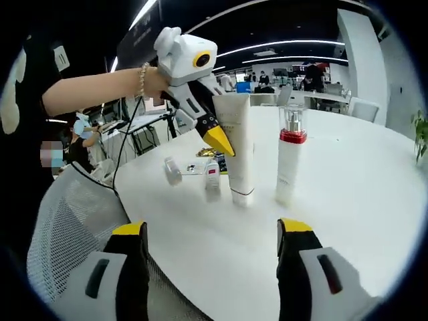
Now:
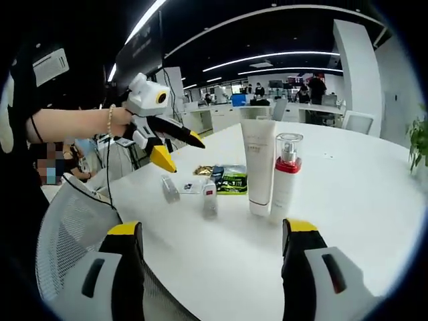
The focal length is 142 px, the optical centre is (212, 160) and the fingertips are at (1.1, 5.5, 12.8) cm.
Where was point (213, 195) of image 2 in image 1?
[216, 174]
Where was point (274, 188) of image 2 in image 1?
[279, 161]
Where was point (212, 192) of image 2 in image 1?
[215, 171]
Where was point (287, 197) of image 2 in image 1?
[293, 172]
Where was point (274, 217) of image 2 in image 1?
[279, 194]
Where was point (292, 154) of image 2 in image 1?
[297, 123]
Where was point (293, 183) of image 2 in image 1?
[299, 156]
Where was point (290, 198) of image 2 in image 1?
[295, 174]
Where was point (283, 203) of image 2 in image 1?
[288, 179]
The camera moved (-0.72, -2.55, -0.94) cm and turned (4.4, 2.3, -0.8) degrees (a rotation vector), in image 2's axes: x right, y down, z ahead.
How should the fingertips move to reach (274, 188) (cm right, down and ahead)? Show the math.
Match in image 1: (279, 161)
Lens distortion: too large to triangulate
Estimated depth ≈ 21.2 cm
Right of the camera ≈ 10.2 cm
Down from the camera ≈ 4.5 cm
Offset = (right, down, depth) - fingertips = (10.2, 4.5, 21.2) - (1.1, 5.5, 12.8) = (9.1, -1.0, 8.4) cm
Would closing now pinch that exact spot? no
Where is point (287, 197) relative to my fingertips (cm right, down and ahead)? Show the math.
Match in image 1: (293, 172)
Lens distortion: too large to triangulate
Estimated depth ≈ 19.6 cm
Right of the camera ≈ 12.0 cm
Down from the camera ≈ 5.9 cm
Offset = (right, down, depth) - fingertips = (12.0, 5.9, 19.6) - (1.1, 5.5, 12.8) = (10.9, 0.4, 6.8) cm
Would closing now pinch that exact spot? no
